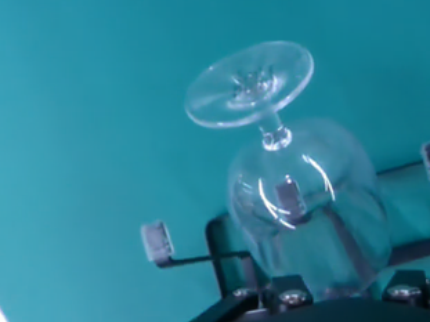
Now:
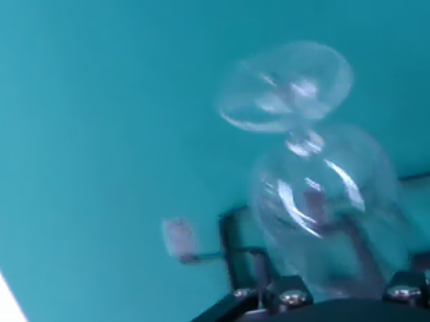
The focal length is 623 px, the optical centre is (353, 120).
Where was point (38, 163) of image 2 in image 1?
[19, 178]
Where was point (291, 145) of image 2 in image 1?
[266, 145]
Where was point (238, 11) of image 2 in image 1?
[204, 12]
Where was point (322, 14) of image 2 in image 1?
[288, 8]
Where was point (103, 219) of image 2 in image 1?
[84, 229]
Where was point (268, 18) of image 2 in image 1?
[235, 17]
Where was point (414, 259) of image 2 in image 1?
[395, 250]
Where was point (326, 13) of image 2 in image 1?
[292, 7]
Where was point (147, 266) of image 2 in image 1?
[129, 274]
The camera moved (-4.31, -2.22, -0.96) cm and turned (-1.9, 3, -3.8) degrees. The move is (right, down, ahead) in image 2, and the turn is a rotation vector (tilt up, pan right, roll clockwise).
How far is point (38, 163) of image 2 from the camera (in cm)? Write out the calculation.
In image 1: (19, 178)
Lens distortion: small
Corrected for the turn = (19, 178) rotated by (1.9, -3, 3.8) degrees = (-26, 135)
Parallax in x = -26 - 38 = -64 px
Pixels from centre = -26 - 353 = -379 px
Depth = (focal length * move right - pixels from centre * move ahead) / parallax = (623 * (-4.31) - (-379) * (-0.96)) / (-64) = (-2685.13 - 363.84) / (-64) = -3048.97 / (-64) = 47.6 cm
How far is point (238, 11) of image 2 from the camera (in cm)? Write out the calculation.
In image 1: (204, 12)
Lens distortion: small
Corrected for the turn = (204, 12) rotated by (1.9, -3, 3.8) degrees = (176, -22)
Parallax in x = 176 - 238 = -62 px
Pixels from centre = 176 - 353 = -177 px
Depth = (focal length * move right - pixels from centre * move ahead) / parallax = (623 * (-4.31) - (-177) * (-0.96)) / (-62) = (-2685.13 - 169.92) / (-62) = -2855.05 / (-62) = 46.0 cm
